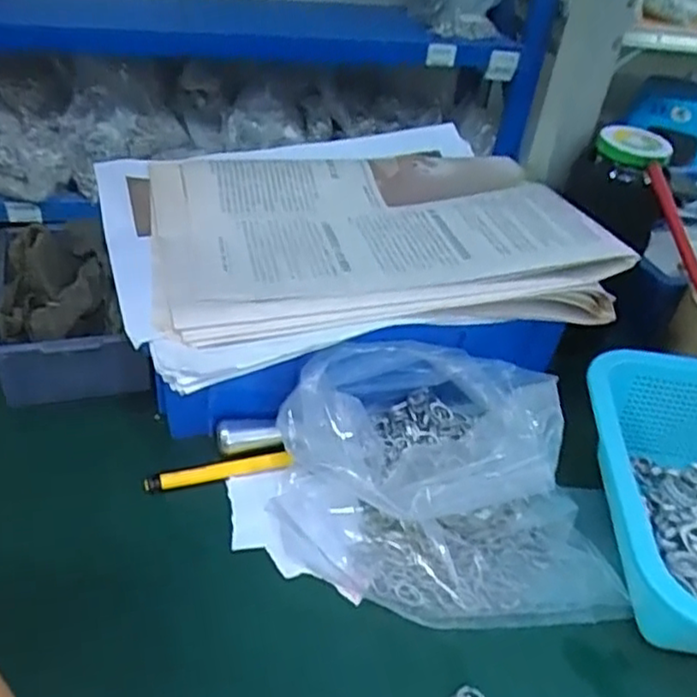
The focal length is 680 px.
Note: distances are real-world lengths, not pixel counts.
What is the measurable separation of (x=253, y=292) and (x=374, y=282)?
0.224ft

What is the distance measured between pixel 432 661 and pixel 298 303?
0.646ft

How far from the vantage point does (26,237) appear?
1.636 ft

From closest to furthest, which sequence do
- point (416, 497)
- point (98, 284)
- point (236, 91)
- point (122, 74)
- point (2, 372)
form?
point (416, 497) < point (2, 372) < point (98, 284) < point (236, 91) < point (122, 74)

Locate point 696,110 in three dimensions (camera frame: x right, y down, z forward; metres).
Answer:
(0.872, -0.595, 1.709)

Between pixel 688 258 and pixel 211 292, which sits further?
pixel 688 258

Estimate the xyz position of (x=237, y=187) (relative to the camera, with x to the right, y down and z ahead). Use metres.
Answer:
(-0.077, -0.112, 0.476)

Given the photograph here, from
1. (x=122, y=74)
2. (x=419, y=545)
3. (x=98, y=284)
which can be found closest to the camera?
(x=419, y=545)

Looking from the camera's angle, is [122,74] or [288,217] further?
[122,74]

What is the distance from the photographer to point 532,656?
0.351m

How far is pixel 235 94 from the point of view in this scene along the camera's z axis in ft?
5.712

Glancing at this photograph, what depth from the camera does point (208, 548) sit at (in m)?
0.376

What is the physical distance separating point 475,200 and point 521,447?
7.59 inches

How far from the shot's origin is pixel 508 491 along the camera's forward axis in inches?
13.68

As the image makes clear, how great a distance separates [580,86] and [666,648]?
347 mm

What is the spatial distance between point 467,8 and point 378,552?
1.420 meters

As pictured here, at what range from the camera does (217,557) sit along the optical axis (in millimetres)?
374

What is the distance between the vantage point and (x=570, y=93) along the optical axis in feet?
1.500

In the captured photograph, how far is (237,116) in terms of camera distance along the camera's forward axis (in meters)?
1.822

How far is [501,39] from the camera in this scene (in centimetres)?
162.8

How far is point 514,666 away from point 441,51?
144.4 centimetres

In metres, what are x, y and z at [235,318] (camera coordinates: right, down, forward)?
(-0.060, -0.016, 0.366)

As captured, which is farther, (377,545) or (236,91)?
(236,91)
